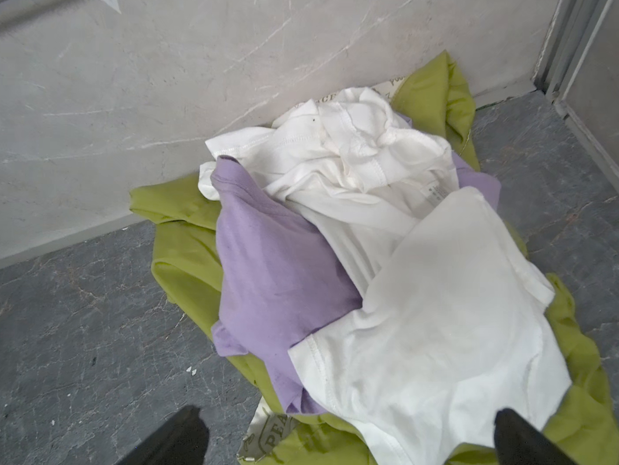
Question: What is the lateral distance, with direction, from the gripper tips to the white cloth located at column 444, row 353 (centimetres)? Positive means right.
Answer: +6.6

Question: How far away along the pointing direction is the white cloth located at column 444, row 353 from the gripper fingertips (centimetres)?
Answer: 8.7

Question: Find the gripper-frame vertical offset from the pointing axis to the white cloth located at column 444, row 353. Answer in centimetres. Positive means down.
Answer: +6.0

